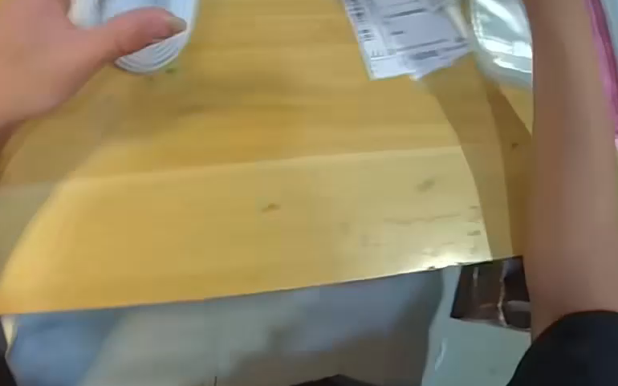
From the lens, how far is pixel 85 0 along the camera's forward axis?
0.985 feet

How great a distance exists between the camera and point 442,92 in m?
0.366

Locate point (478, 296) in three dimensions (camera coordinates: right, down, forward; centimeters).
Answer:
(24.5, 14.0, 66.1)

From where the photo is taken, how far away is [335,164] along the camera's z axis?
341 millimetres

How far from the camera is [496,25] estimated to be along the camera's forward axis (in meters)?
0.368

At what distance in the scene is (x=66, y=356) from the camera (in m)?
0.406

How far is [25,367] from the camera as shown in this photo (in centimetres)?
41.6

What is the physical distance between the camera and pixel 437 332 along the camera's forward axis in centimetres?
113.2

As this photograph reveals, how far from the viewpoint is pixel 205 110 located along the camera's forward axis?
329mm

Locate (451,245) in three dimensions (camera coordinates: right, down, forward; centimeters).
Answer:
(11.0, 3.8, 36.4)

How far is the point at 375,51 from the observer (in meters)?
0.359

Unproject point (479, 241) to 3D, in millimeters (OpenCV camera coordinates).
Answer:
(135, 36, 370)
